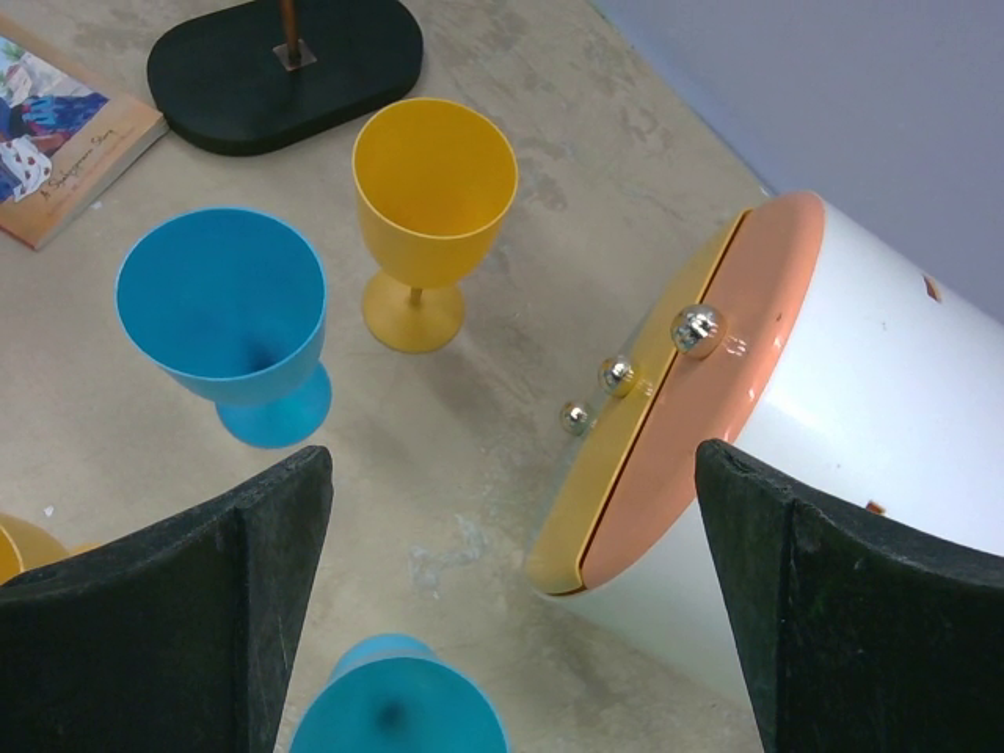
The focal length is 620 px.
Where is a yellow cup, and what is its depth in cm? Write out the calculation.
Pixel: (433, 165)
Endpoints: (361, 225), (499, 225)
Span in pixels = 499 − 361 = 138 px
Physical span ≈ 7.1 cm
Depth = focal length × physical span ÷ span in pixels = 620 × 7.1 ÷ 138 = 31.9 cm
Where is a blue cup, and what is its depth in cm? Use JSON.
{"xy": [221, 291], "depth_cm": 31.8}
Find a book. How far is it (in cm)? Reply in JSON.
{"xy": [74, 132], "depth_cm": 43.2}
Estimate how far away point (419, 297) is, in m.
0.450
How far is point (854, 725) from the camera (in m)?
0.082
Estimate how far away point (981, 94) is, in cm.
43.8
